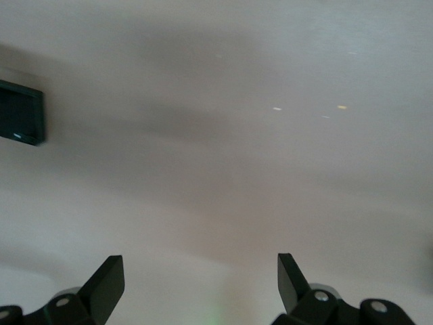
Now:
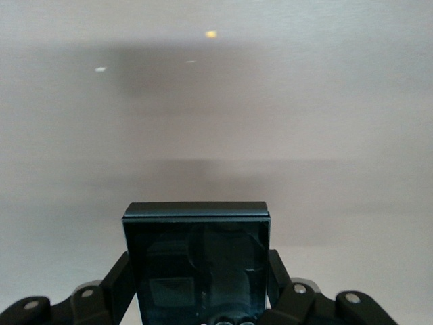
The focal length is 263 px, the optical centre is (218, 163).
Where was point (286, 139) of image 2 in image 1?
[360, 166]
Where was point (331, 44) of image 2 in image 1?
[400, 125]
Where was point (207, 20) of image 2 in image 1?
[343, 99]
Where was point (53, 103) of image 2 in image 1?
[243, 117]
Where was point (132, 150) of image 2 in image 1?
[274, 152]
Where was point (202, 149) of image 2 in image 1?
[313, 160]
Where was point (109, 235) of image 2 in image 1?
[236, 196]
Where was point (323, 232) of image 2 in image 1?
[360, 221]
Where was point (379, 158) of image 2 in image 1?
[405, 187]
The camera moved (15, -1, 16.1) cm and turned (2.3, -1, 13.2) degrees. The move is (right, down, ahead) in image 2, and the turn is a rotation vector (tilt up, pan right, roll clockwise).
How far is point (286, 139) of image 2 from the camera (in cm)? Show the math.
Same point in image 1: (360, 166)
Lens distortion: small
Corrected for the turn = (360, 166) rotated by (-2.3, 1, -13.2) degrees = (364, 143)
Parallax in x = 364 - 286 = 78 px
Pixels from centre = 364 - 218 = 146 px
Depth = (focal length × move right - pixels from centre × move ahead) / parallax = (263 × 15 - 146 × 16.1) / 78 = (3945 - 2350.6) / 78 = 1594.4 / 78 = 20.4 cm
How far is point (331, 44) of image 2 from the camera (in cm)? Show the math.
Same point in image 1: (400, 125)
Lens distortion: small
Corrected for the turn = (400, 125) rotated by (-2.3, 1, -13.2) degrees = (393, 94)
Parallax in x = 393 - 331 = 62 px
Pixels from centre = 393 - 218 = 175 px
Depth = (focal length × move right - pixels from centre × move ahead) / parallax = (263 × 15 - 175 × 16.1) / 62 = (3945 - 2817.5) / 62 = 1127.5 / 62 = 18.2 cm
